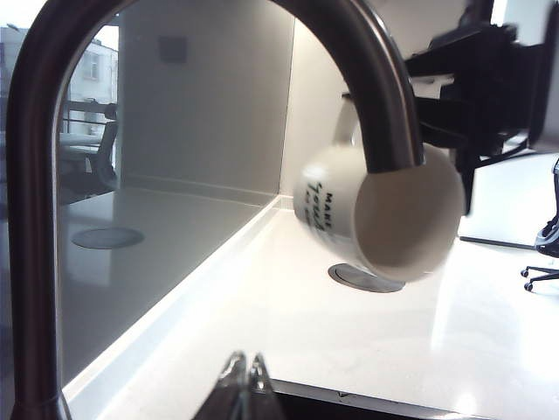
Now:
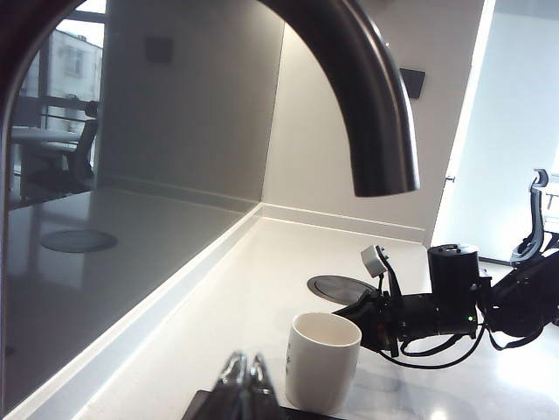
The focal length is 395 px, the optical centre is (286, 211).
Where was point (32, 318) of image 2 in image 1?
[67, 313]
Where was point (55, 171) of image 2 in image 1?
[79, 174]
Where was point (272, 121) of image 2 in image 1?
[287, 113]
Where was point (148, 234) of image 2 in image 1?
[171, 230]
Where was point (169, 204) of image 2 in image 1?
[190, 200]
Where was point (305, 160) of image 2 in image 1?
[321, 151]
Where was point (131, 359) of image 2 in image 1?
[161, 350]
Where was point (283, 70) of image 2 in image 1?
[295, 62]
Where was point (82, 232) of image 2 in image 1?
[109, 230]
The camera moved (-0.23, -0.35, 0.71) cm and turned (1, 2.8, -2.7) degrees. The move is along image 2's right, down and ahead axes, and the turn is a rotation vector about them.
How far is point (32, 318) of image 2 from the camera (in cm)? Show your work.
Same point in image 1: (67, 313)
Lens distortion: small
Without the rotation = (67, 313) rotated by (-1, -2.8, 2.7) degrees = (35, 312)
Shift in y = 312 − 318 = -6 px, too small to triangulate
Depth ≈ 36.0 cm
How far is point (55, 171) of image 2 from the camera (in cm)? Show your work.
Same point in image 1: (79, 174)
Lens distortion: small
Without the rotation = (79, 174) rotated by (-1, -2.8, 2.7) degrees = (56, 170)
Shift in x = 56 − 55 = 1 px, too small to triangulate
Depth ≈ 35.6 cm
